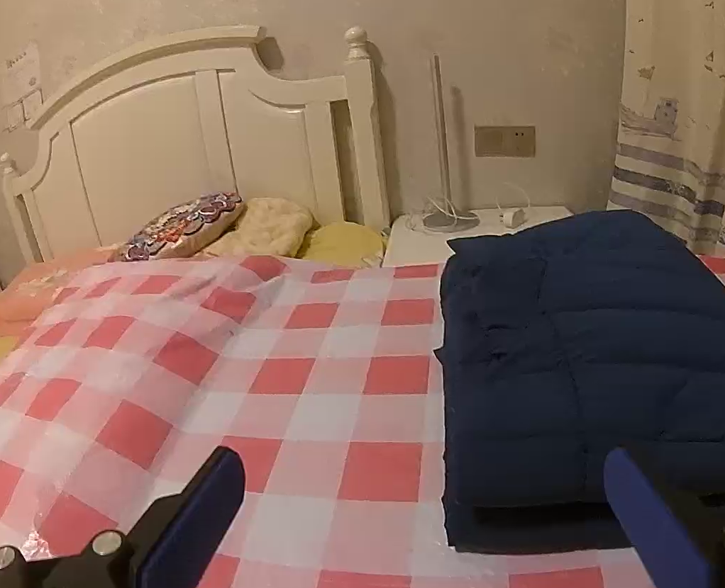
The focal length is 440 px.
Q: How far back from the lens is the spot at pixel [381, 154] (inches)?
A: about 47.0 inches
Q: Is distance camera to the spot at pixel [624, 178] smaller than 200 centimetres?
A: yes
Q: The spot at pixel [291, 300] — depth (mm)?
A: about 563 millimetres
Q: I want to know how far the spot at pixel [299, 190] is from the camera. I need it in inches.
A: about 49.5 inches
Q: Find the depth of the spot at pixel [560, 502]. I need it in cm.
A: about 19.0 centimetres
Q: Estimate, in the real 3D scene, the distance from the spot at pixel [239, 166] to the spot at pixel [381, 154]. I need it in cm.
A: about 42.2 centimetres
